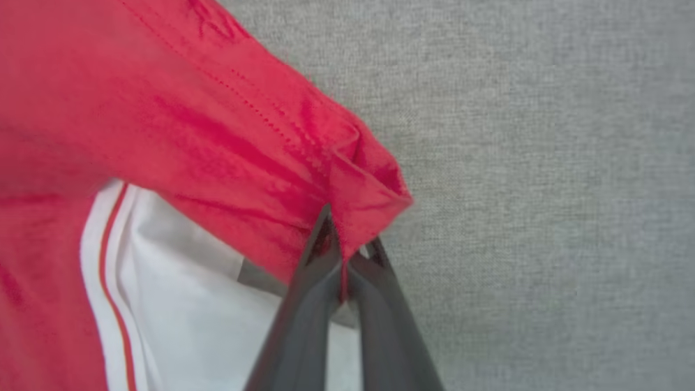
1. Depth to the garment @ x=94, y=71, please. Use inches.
4.2 inches
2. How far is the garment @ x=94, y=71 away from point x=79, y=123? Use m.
0.018 meters
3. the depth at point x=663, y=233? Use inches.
5.3 inches
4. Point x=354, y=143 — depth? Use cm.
10.9 centimeters
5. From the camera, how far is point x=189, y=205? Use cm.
11.3 centimeters
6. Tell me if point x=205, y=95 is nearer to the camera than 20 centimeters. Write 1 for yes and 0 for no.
1
